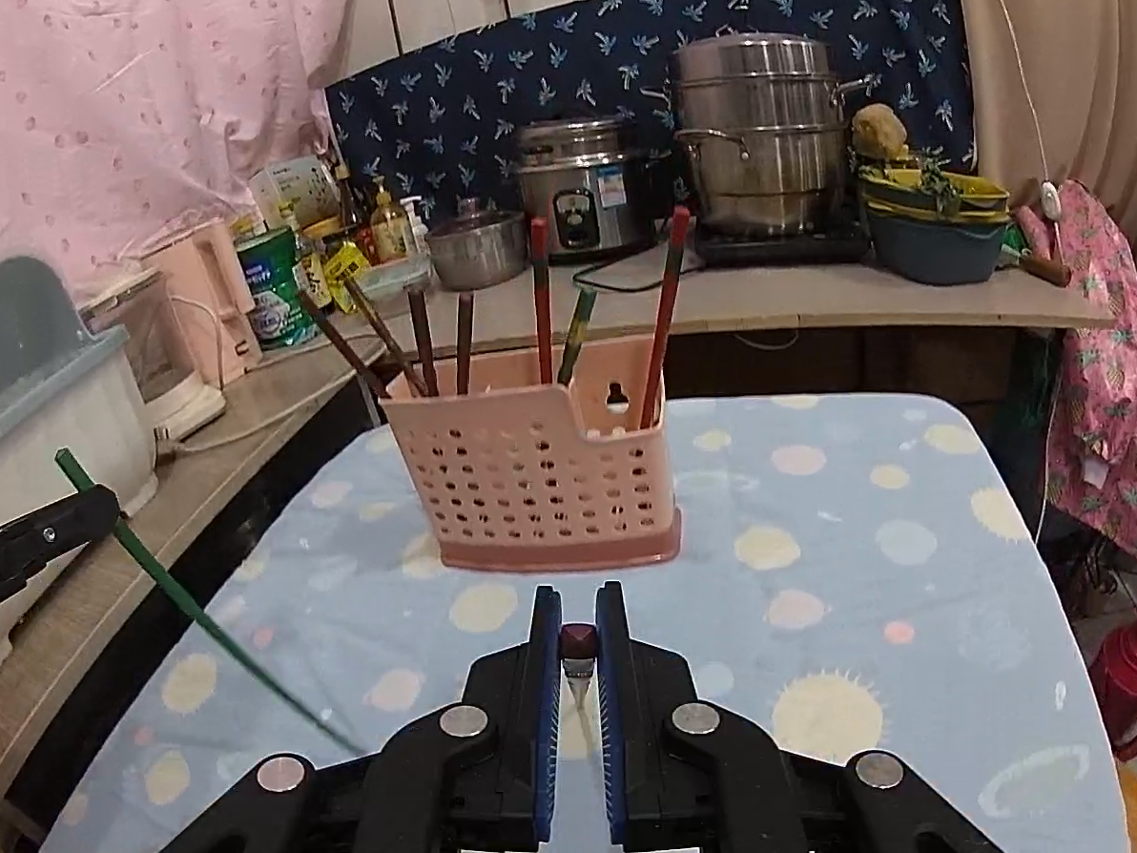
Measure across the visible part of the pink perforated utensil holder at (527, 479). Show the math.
Real span ≈ 16.1 cm
Edge pixels: (517, 350), (544, 570)
Span in the image = √((544 - 517)² + (570 - 350)²) = 222 px
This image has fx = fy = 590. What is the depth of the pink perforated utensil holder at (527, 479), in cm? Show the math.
Depth = focal length · real span / span in the image = 590 · 16.1 / 222 = 42.8 cm
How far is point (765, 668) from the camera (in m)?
0.32
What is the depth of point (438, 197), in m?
1.31
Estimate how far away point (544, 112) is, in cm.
112.0
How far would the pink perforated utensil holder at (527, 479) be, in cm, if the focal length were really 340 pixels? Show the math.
Depth = focal length · real span / span in the image = 340 · 16.1 / 222 = 24.7 cm
